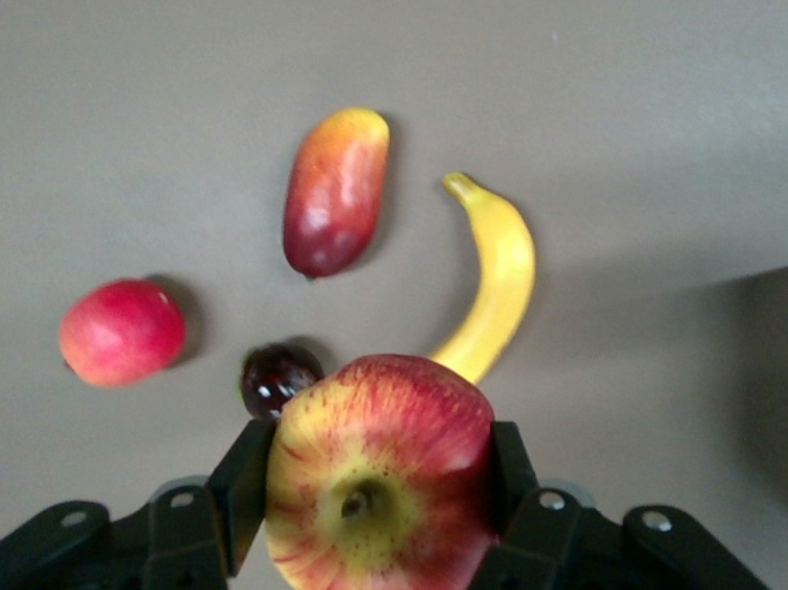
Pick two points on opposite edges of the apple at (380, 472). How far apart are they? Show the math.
Physical size: about 5.7 cm
Edge pixels: (267, 472), (489, 472)
Size in pixels = 489 - 267 = 222 px
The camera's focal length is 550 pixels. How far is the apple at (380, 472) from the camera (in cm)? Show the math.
Depth = focal length * physical size / size in pixels = 550 * 5.7 / 222 = 14.1 cm
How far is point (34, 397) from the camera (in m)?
0.444
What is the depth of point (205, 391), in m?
0.435
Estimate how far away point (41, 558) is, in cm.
9.4
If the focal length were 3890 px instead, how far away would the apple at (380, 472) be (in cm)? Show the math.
Depth = focal length * physical size / size in pixels = 3890 * 5.7 / 222 = 99.9 cm
